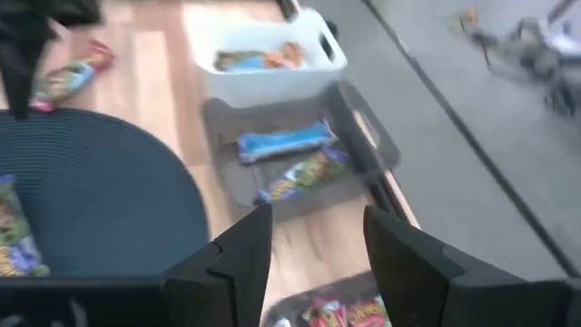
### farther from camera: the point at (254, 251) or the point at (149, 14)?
point at (149, 14)

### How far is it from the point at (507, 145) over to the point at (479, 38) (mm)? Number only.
1215

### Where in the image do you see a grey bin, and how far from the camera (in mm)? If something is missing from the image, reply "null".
(363, 136), 375 mm

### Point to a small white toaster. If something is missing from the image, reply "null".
null

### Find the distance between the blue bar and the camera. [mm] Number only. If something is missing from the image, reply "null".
380

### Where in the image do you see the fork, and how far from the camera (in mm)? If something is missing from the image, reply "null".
null

